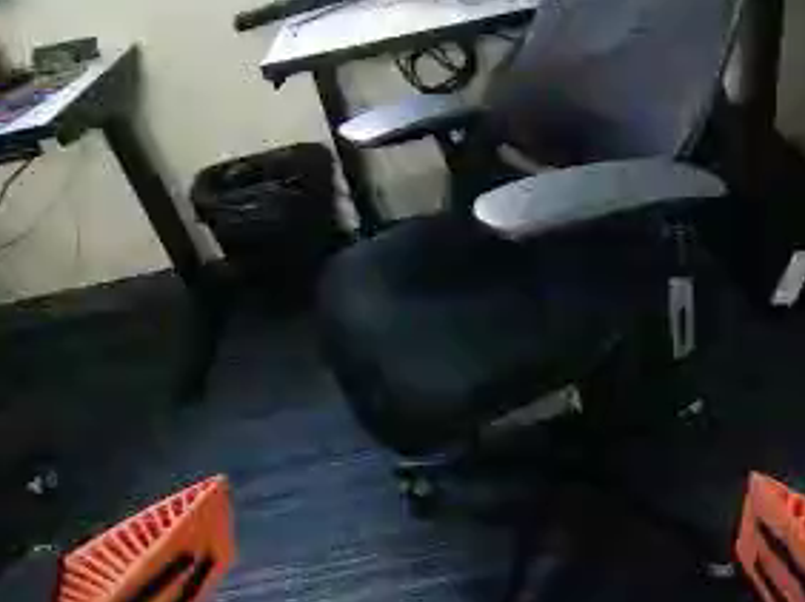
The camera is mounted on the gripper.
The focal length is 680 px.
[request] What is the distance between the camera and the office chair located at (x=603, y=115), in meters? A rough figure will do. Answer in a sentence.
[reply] The z-distance from the camera to the office chair located at (x=603, y=115) is 0.87 m.
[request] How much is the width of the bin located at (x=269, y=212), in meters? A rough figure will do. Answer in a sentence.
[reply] The real width of the bin located at (x=269, y=212) is roughly 0.33 m.
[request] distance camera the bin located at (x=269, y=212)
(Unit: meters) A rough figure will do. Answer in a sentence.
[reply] From the lens, the bin located at (x=269, y=212) is about 1.84 m away.
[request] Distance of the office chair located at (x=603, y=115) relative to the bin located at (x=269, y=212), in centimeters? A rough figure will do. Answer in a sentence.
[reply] From the bin located at (x=269, y=212) to the office chair located at (x=603, y=115) it is 121 cm.
